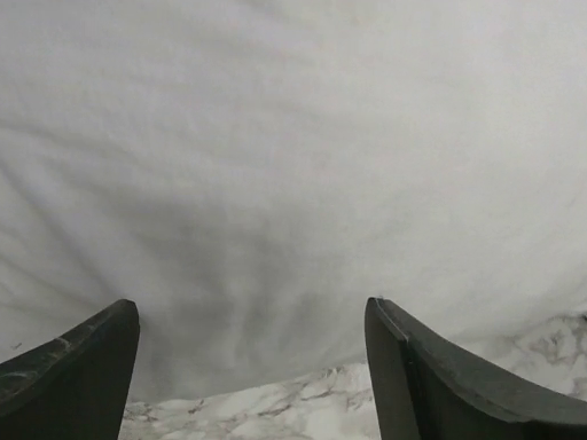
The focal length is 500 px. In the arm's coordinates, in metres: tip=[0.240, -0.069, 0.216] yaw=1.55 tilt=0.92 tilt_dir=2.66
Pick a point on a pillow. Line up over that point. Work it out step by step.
Pillow: at (304, 139)
Going straight down, the gripper lands at: (222, 297)
Offset right in the picture ≈ 0.017 m
Offset up in the picture ≈ 0.051 m
Picture right, in the arm's axes = (cos(yaw), sin(yaw)) = (cos(1.55), sin(1.55)) = (0.021, 1.000)
Picture up, in the arm's axes = (-sin(yaw), cos(yaw)) = (-1.000, 0.021)
Move = offset right · picture right + offset up · picture up = 0.017 · (0.021, 1.000) + 0.051 · (-1.000, 0.021) = (-0.051, 0.018) m
Goal = tip + move = (0.240, -0.069) + (-0.051, 0.018) = (0.189, -0.051) m
Length of the move = √((-0.051)² + 0.018²) = 0.054 m
Lined up before moving (within 0.02 m)? 0.054 ≥ 0.02, so no
